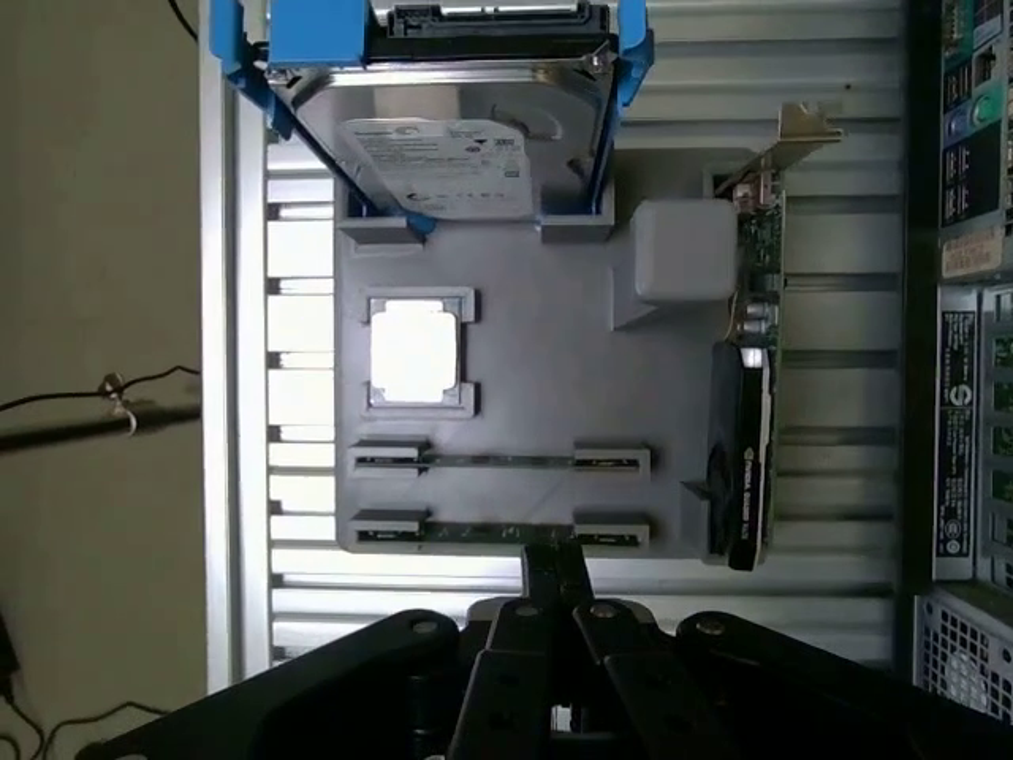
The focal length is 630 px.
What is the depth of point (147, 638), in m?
1.228
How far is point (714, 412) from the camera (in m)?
0.278
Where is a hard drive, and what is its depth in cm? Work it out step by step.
Pixel: (477, 117)
Opposite edges: (295, 116), (615, 110)
Span in the image = √((615 − 295)² + (116 − 110)²) = 320 px
Physical span ≈ 10.0 cm
Distance = focal length × physical span / span in the image = 630 × 10.0 / 320 = 19.7 cm
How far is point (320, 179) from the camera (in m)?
0.329
